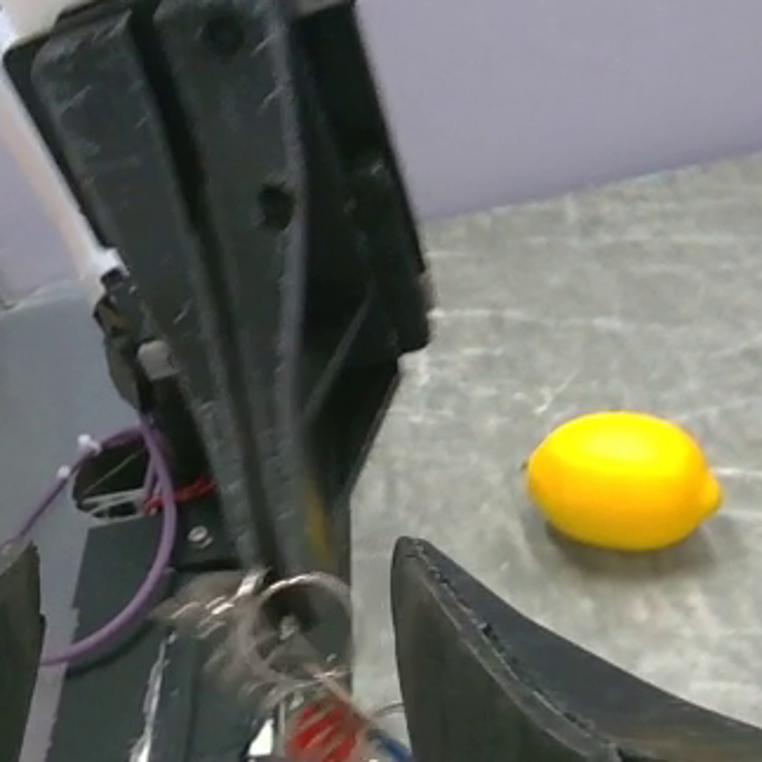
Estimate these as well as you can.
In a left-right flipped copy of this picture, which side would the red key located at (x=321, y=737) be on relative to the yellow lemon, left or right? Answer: right
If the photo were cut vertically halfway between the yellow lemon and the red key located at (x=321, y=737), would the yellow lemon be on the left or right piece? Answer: right
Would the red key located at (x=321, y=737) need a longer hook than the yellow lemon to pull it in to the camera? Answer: no
